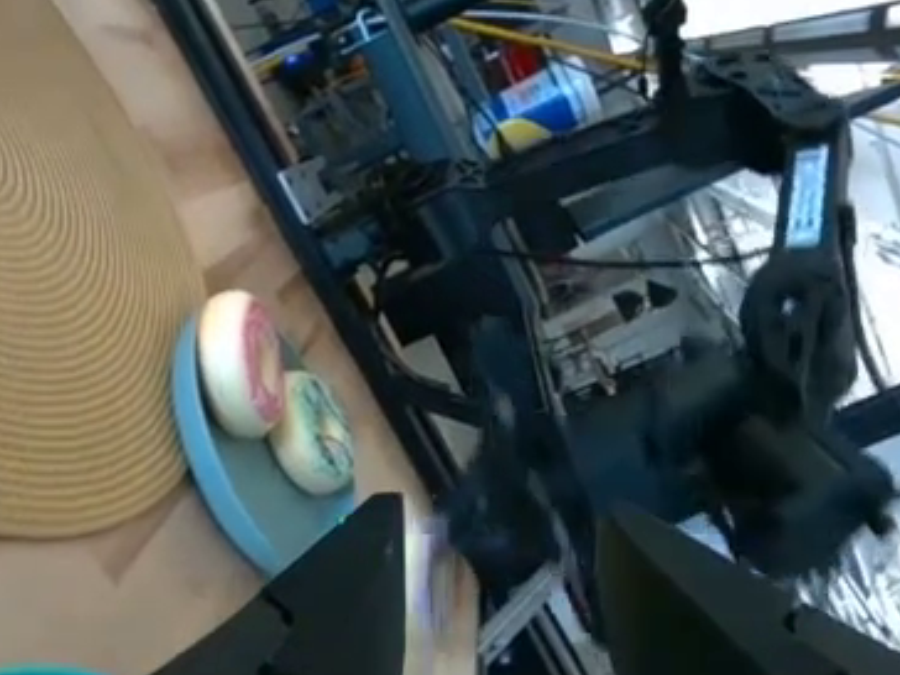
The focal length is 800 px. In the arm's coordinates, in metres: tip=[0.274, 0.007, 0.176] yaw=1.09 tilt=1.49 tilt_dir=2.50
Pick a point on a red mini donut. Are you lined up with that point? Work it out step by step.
Red mini donut: at (238, 335)
Going straight down, the gripper lands: left of the picture
Offset right in the picture ≈ 0.040 m
Offset up in the picture ≈ 0.270 m
Picture right, in the arm's axes = (cos(yaw), sin(yaw)) = (cos(1.09), sin(1.09)) = (0.462, 0.887)
Picture up, in the arm's axes = (-sin(yaw), cos(yaw)) = (-0.887, 0.462)
Move = offset right × picture right + offset up × picture up = 0.040 × (0.462, 0.887) + 0.270 × (-0.887, 0.462) = (-0.221, 0.160) m
New position = tip + move = (0.274, 0.007) + (-0.221, 0.160) = (0.053, 0.167) m
Length of the move = √((-0.221)² + 0.160²) = 0.273 m
Lined up (within 0.02 m)? 0.273 ≥ 0.02, so no
